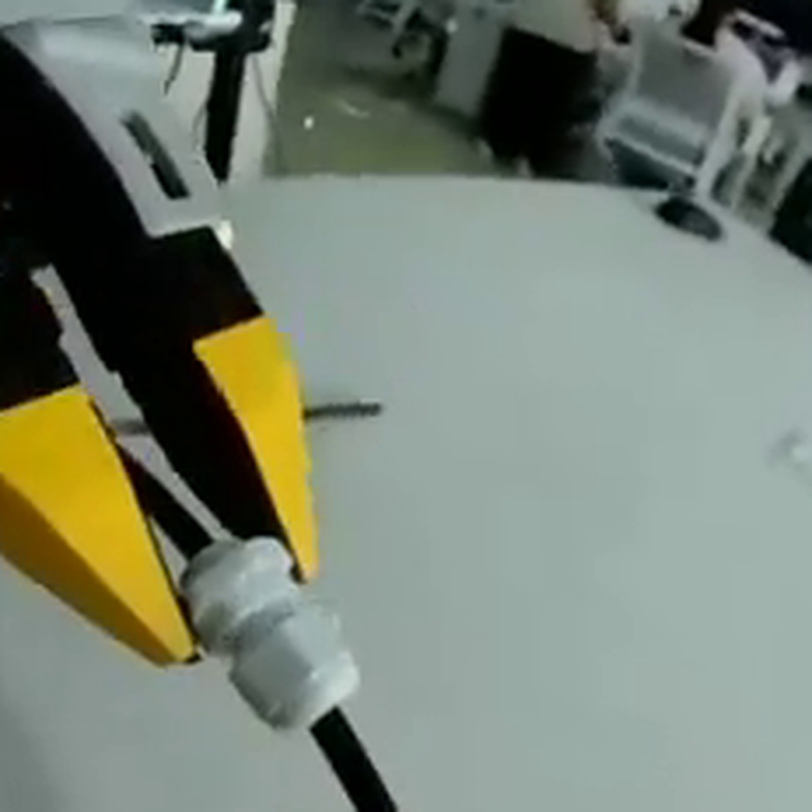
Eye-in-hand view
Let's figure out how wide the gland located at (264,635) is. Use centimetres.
1.6cm
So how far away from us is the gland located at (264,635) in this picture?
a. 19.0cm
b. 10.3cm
b
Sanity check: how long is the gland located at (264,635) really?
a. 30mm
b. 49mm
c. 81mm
a
